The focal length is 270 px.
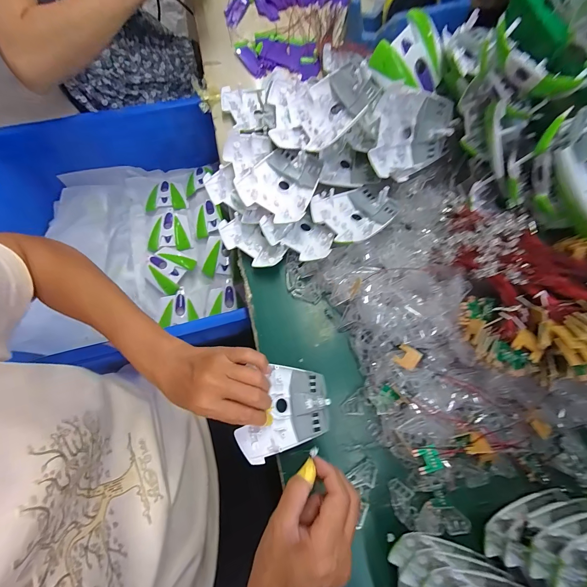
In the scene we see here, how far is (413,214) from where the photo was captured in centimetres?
39.1

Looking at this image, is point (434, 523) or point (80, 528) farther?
point (434, 523)

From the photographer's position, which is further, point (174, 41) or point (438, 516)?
point (174, 41)

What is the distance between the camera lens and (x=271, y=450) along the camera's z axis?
0.29m

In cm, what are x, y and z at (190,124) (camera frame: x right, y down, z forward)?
(-22.6, -36.9, 59.3)

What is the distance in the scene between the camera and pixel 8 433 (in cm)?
20.0

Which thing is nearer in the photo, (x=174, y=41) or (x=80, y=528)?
(x=80, y=528)

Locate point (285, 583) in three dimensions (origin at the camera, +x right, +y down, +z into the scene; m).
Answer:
(-0.006, 0.216, 0.202)

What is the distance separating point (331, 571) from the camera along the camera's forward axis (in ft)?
0.65

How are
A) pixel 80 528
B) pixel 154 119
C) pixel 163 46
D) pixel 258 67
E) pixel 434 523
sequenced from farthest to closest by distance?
1. pixel 163 46
2. pixel 154 119
3. pixel 258 67
4. pixel 434 523
5. pixel 80 528

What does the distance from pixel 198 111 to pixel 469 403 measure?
697 mm

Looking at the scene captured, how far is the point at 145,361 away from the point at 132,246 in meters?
0.42

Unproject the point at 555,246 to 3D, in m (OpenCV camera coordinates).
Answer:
(0.279, -0.050, 0.288)

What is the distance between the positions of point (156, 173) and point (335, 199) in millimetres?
545

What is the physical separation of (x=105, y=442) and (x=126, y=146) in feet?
2.04

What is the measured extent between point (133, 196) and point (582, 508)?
2.982ft

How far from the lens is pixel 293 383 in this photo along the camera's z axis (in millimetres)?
336

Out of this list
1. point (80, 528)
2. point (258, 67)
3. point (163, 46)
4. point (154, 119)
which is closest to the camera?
point (80, 528)

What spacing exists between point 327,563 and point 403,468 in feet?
0.52

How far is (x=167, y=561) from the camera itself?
0.32 metres

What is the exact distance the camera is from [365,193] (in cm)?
40.2

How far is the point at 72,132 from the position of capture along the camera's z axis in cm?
56.4

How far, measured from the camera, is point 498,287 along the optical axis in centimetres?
29.0
